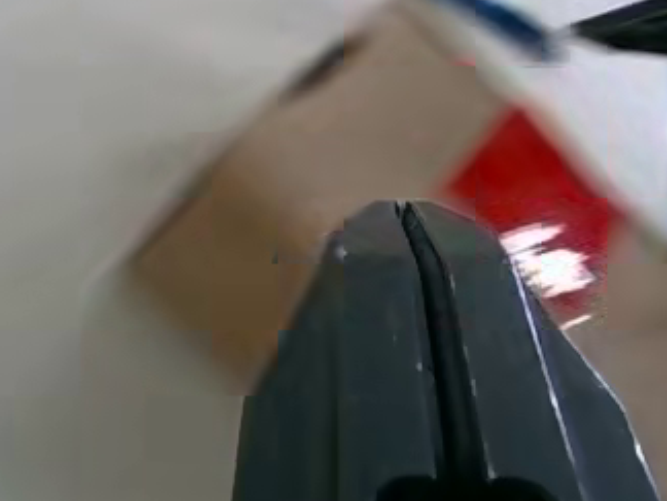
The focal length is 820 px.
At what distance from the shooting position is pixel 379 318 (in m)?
0.07

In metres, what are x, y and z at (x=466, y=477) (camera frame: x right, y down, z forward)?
(0.010, 0.016, 0.060)

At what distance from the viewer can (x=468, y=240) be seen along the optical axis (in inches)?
3.15

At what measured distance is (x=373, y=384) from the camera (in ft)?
0.21

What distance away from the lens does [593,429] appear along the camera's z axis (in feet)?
0.21

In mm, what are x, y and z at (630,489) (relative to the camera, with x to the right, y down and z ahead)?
(22, 17, 61)

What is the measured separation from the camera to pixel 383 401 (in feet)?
0.20

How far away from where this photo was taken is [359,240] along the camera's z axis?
81mm

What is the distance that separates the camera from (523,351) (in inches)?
2.61

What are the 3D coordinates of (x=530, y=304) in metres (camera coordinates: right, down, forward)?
(0.018, 0.005, 0.073)

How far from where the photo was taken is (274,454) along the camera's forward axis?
0.207 feet

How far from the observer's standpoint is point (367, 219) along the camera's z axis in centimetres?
8.8
